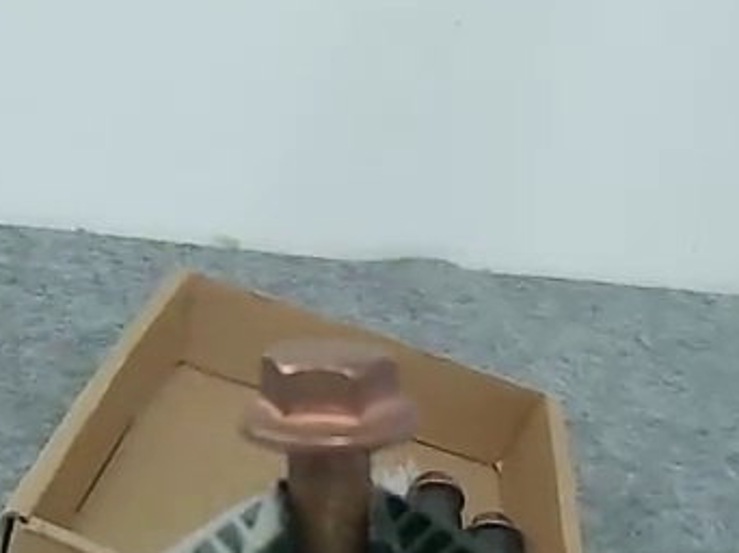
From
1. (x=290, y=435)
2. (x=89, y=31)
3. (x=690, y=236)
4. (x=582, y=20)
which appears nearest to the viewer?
(x=290, y=435)

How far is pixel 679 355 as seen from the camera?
517mm

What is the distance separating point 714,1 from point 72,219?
1.104ft

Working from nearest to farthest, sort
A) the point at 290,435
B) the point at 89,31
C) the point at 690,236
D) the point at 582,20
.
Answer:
the point at 290,435, the point at 89,31, the point at 582,20, the point at 690,236

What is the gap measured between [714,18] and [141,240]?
1.027 ft

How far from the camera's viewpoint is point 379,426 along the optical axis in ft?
0.381

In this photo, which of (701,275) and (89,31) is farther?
(701,275)

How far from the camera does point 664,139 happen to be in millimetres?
546

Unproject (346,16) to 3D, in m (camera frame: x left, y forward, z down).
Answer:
(0.010, 0.439, -0.113)

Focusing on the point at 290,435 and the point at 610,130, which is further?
the point at 610,130

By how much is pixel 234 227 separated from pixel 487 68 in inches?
5.69

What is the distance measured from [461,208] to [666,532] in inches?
8.16

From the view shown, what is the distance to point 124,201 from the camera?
1.480ft

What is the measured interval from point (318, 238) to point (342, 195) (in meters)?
0.026

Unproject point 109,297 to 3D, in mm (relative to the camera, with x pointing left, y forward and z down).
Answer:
(104, 397, 9)

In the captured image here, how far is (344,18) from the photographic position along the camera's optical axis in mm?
439

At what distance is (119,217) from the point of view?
1.490ft

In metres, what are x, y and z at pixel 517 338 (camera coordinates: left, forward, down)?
(-0.075, 0.489, 0.031)

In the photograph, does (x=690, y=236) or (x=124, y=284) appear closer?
(x=124, y=284)

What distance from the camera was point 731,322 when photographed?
1.849 feet

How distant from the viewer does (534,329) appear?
1.641ft

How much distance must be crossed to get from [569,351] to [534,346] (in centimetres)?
2.0

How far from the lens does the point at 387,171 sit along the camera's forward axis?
0.490 meters
